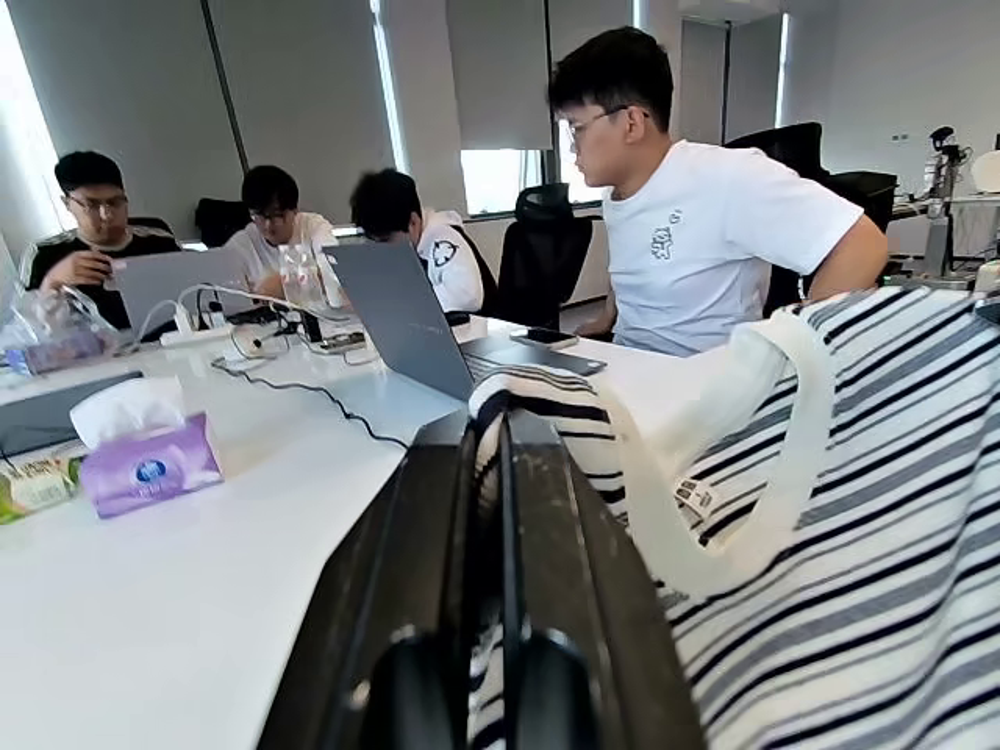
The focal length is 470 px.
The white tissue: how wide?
Best guess: 58 mm.
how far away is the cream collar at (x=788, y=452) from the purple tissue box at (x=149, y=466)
Somewhere around 558 mm.
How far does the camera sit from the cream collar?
I'd estimate 151 mm.
